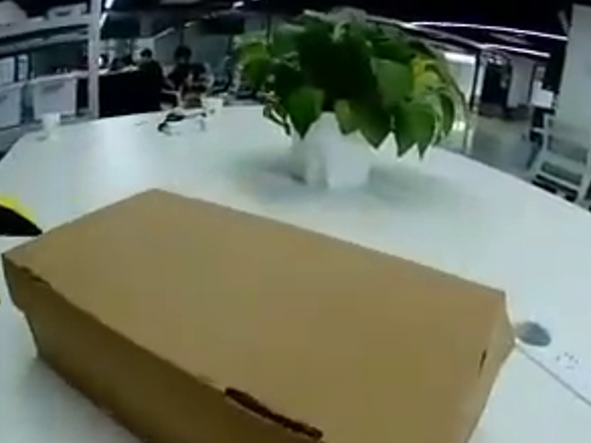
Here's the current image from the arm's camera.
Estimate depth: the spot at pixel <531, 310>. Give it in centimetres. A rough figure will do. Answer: About 38 cm.
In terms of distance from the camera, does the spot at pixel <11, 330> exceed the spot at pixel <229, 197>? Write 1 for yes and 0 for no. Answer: 0
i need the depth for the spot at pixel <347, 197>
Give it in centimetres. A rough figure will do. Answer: About 67 cm.
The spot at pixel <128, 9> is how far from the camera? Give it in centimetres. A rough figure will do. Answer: About 592 cm.
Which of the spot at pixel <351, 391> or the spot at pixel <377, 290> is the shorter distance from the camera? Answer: The spot at pixel <351, 391>.
